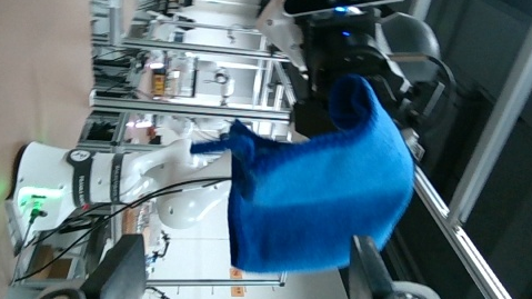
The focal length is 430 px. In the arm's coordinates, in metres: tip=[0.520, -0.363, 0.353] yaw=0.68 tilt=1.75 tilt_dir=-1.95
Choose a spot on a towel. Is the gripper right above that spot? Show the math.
Towel: pixel (301, 197)
Going straight down, the gripper lands: left of the picture
Gap right in the picture ~ -0.051 m, ignoring height (the point only appears right of the landing spot because of the viewpoint)
Gap up in the picture ~ -0.039 m
Picture right, in the arm's axes = (cos(yaw), sin(yaw)) = (cos(0.68), sin(0.68)) = (0.778, 0.629)
Picture up, in the arm's axes = (-sin(yaw), cos(yaw)) = (-0.629, 0.778)
Move = gap right * picture right + gap up * picture up = -0.051 * (0.778, 0.629) + (-0.039) * (-0.629, 0.778) = (-0.015, -0.062) m
Target = tip + move = (0.520, -0.363) + (-0.015, -0.062) = (0.505, -0.425) m
Distance to move = sqrt((-0.015)**2 + (-0.062)**2) = 0.064 m
Lined up (within 0.02 m)? 0.064 >= 0.02, so no
